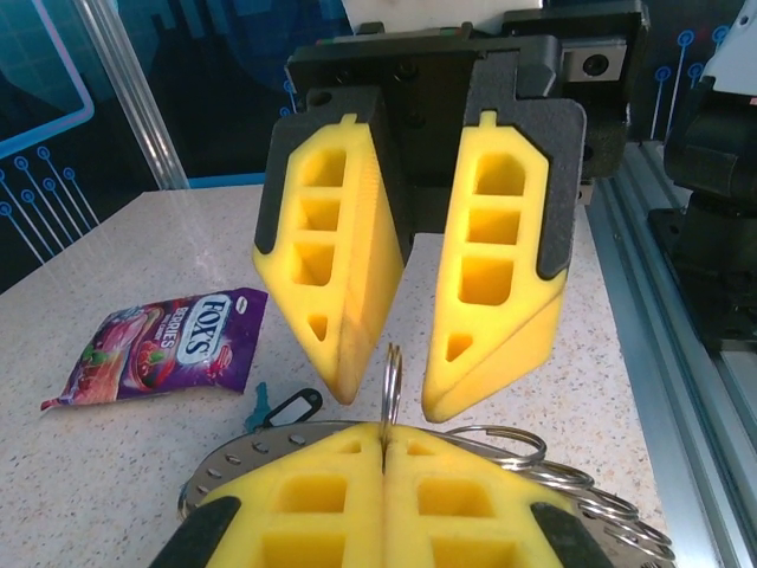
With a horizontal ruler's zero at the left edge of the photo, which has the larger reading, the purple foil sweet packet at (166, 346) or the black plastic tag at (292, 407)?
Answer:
The black plastic tag.
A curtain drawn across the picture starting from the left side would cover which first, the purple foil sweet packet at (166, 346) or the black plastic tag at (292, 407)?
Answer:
The purple foil sweet packet.
